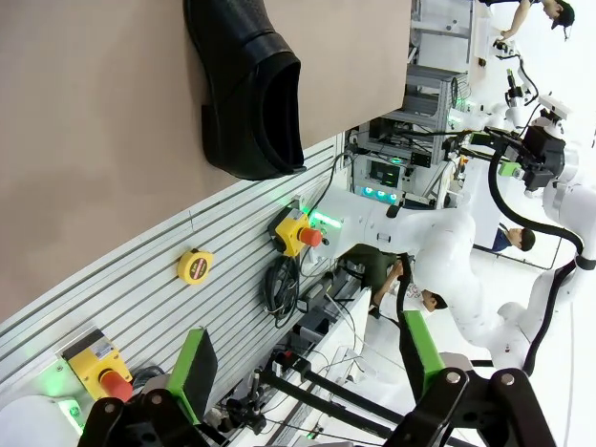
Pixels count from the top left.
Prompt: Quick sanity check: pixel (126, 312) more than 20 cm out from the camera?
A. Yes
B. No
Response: A

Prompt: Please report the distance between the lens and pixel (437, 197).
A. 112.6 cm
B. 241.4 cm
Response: B

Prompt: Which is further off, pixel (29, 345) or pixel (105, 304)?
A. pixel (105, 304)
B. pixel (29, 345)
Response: A

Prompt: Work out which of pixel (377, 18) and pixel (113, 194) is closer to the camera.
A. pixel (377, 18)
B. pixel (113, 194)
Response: B

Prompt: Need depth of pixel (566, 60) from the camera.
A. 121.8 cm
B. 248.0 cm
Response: B

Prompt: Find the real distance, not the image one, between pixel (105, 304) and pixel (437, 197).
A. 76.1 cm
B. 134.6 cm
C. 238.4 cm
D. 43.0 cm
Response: C

